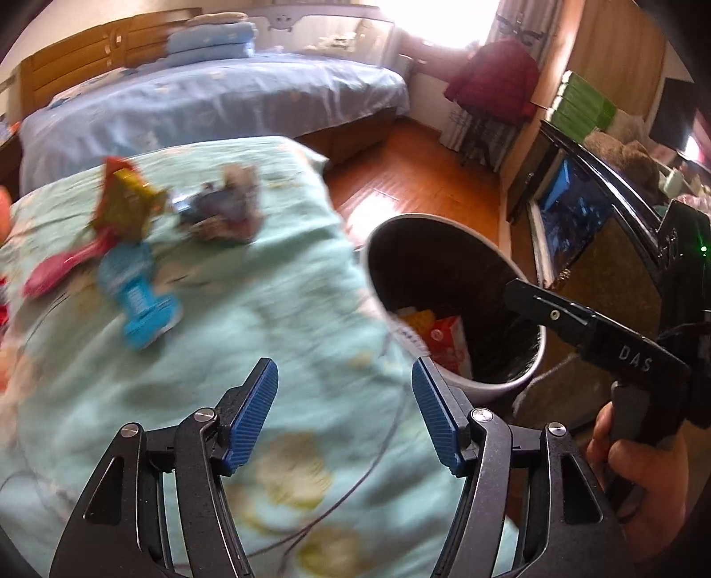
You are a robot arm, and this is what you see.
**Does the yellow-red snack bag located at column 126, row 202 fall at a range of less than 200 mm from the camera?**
yep

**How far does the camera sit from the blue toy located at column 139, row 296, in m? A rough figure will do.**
0.13

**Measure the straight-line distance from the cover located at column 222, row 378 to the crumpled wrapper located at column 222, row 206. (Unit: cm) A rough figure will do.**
11

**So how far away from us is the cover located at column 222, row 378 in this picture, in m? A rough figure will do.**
0.13

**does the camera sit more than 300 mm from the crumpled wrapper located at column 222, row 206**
nope

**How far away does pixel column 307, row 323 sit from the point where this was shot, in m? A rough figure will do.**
0.15

